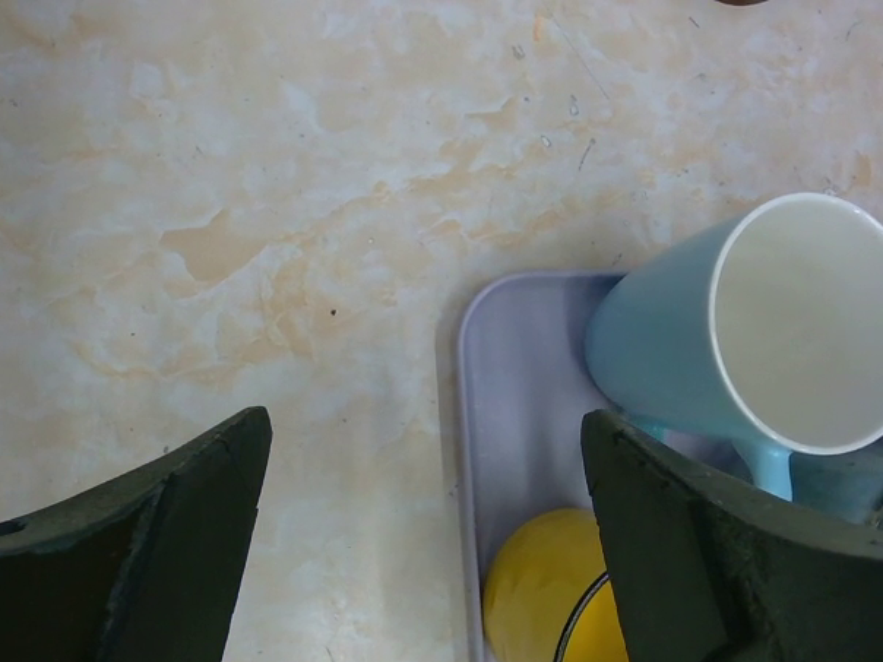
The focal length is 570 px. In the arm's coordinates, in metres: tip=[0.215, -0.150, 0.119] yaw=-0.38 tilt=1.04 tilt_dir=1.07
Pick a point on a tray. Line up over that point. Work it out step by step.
Tray: at (527, 390)
Where the gripper would land: (380, 431)
Error right in the image: about 0.068 m
Error up in the image: about 0.019 m
Image right, in the arm's axes = (cos(yaw), sin(yaw)) = (cos(-0.38), sin(-0.38)) = (0.929, -0.371)
Image up, in the arm's axes = (-sin(yaw), cos(yaw)) = (0.371, 0.929)
Move = error right * image right + error up * image up = 0.068 * (0.929, -0.371) + 0.019 * (0.371, 0.929) = (0.070, -0.008) m
Target = tip + move = (0.215, -0.150) + (0.070, -0.008) = (0.285, -0.158) m
Length of the move = sqrt(0.070^2 + (-0.008)^2) = 0.070 m
Lined up before the move (within 0.02 m)? 0.070 >= 0.02, so no
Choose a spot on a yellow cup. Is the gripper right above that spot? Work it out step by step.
Yellow cup: at (550, 561)
Where the gripper would land: (380, 431)
Error right in the image: about 0.056 m
Error up in the image: about -0.046 m
Image right, in the arm's axes = (cos(yaw), sin(yaw)) = (cos(-0.38), sin(-0.38)) = (0.929, -0.371)
Image up, in the arm's axes = (-sin(yaw), cos(yaw)) = (0.371, 0.929)
Move = error right * image right + error up * image up = 0.056 * (0.929, -0.371) + (-0.046) * (0.371, 0.929) = (0.035, -0.064) m
Target = tip + move = (0.215, -0.150) + (0.035, -0.064) = (0.250, -0.214) m
Length of the move = sqrt(0.035^2 + (-0.064)^2) = 0.073 m
Lined up (within 0.02 m)? 0.073 >= 0.02, so no
